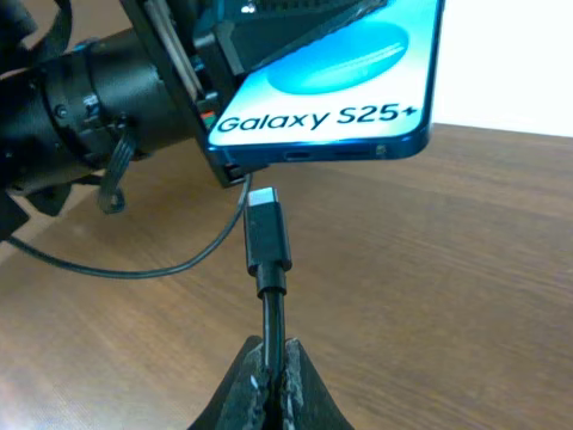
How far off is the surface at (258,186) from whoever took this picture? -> Roughly 61.9 cm
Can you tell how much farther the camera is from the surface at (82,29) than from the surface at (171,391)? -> Roughly 28.8 cm
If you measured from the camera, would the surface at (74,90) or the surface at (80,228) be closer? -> The surface at (74,90)
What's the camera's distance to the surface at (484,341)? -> Roughly 34.7 cm
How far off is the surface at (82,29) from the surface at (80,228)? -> Roughly 35.9 cm
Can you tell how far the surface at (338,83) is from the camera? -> Roughly 13.4 cm
